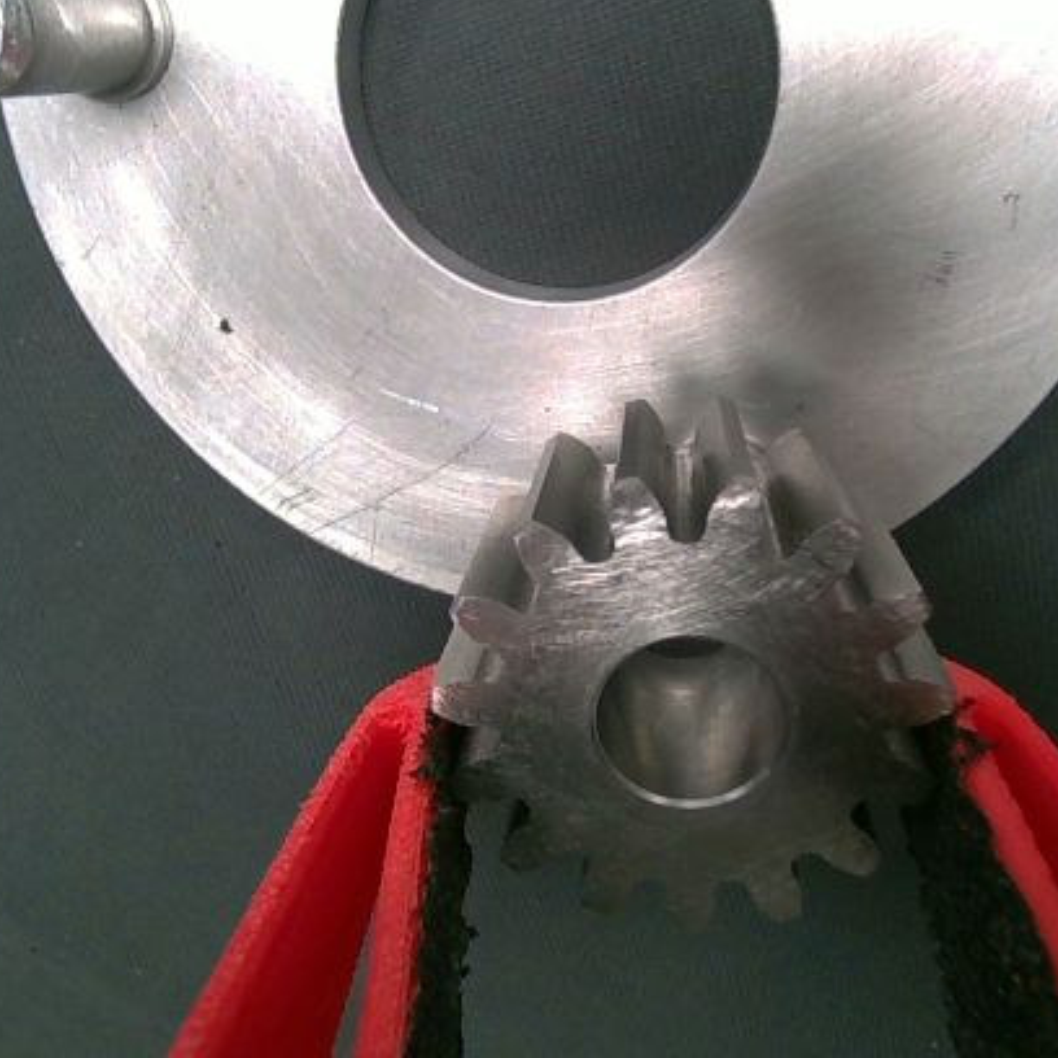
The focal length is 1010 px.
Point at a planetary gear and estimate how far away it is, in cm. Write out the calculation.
Pixel: (688, 683)
Edge pixels: (594, 906), (803, 436)
Span in the image = √((803 - 594)² + (906 - 436)²) = 514 px
Actual span ≈ 4.7 cm
Depth = focal length · actual span / span in the image = 1010 · 4.7 / 514 = 9.2 cm
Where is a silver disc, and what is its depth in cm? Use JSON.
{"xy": [973, 307], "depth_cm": 11.5}
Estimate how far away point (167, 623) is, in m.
0.151
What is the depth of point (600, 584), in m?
0.077
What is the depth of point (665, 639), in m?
0.077
